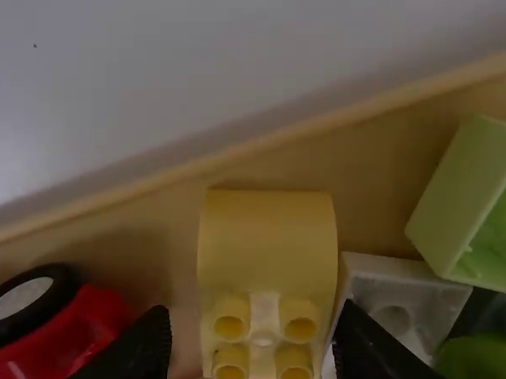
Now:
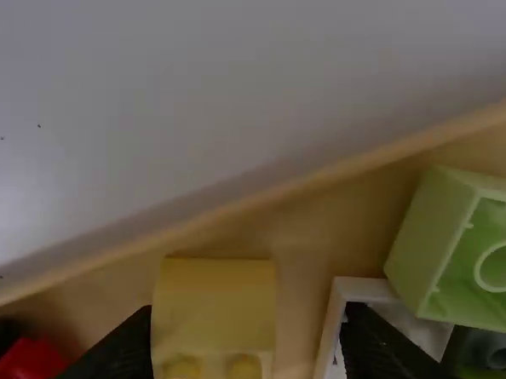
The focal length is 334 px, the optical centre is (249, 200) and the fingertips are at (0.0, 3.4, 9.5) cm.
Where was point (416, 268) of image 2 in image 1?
[446, 227]
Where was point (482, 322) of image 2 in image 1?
out of view
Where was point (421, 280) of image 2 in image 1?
[451, 238]
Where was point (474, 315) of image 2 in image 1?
[504, 280]
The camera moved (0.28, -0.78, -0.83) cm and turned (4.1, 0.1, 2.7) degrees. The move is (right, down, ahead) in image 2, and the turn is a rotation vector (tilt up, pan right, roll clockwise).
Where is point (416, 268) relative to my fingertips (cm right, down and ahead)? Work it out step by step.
Same point in image 1: (446, 227)
Lens distortion: small
Corrected for the turn = (446, 227) rotated by (-4.1, -0.1, -2.7) degrees = (448, 242)
Disparity in x = 448 - 416 = 32 px
Pixels from centre = 448 - 249 = 199 px
Depth = (focal length * move right - pixels from centre * move ahead) / disparity = (334 * 0.28 - 199 * (-0.83)) / 32 = (93.52 - (-165.17)) / 32 = 258.69 / 32 = 8.1 cm
Right of the camera = (x - centre x) * depth / focal length = (416 - 249) * 8.1 / 334 = 4.0 cm
Down from the camera = (y - centre y) * depth / focal length = (268 - 200) * 8.1 / 334 = 1.6 cm
Offset = (right, down, depth) - fingertips = (4.0, 1.6, 8.1) - (0.0, 3.4, 9.5) = (4.0, -1.8, -1.4) cm
Is that point where the fingertips would close? no
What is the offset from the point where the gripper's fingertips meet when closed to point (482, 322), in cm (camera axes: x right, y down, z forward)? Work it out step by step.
Same point in image 1: out of view, so can't triangulate
Estimated depth ≈ 8.1 cm
Right of the camera = (x - centre x) * depth / focal length = (482 - 249) * 8.1 / 334 = 5.7 cm
Down from the camera = (y - centre y) * depth / focal length = (322 - 200) * 8.1 / 334 = 3.0 cm
Offset = (right, down, depth) - fingertips = (5.7, 3.0, 8.1) - (0.0, 3.4, 9.5) = (5.7, -0.4, -1.4) cm
Is that point where the fingertips would close? no
